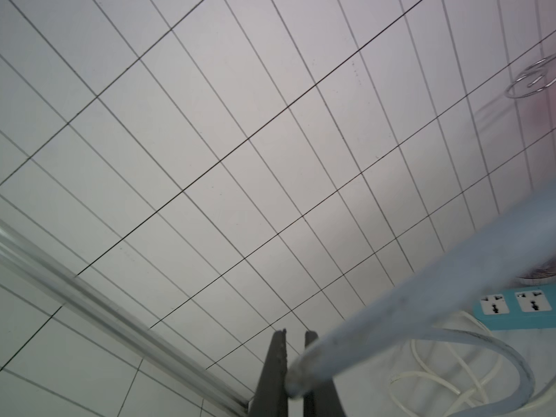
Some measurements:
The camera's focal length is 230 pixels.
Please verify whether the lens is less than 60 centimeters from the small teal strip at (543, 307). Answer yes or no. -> Yes.
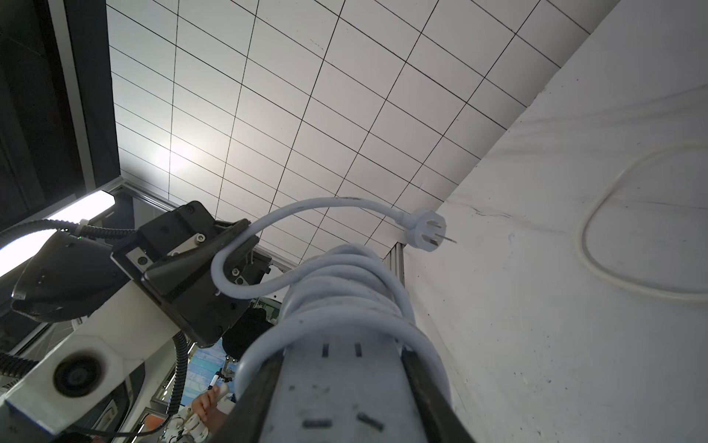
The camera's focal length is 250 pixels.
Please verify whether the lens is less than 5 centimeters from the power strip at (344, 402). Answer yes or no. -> No.
